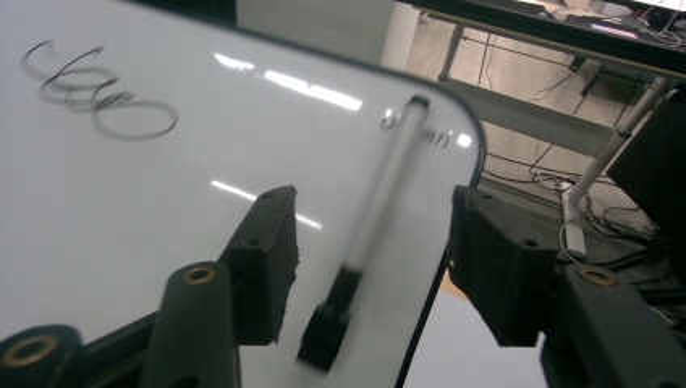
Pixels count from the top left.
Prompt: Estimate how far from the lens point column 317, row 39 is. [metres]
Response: 1.581 m

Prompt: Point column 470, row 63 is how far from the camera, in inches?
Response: 91.4 in

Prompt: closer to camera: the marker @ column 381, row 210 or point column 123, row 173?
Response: The marker @ column 381, row 210

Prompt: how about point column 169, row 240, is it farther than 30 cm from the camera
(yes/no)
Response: No

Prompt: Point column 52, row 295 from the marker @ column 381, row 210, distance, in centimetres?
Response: 18.1 cm

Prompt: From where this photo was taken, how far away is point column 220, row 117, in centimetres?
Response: 17.3 cm

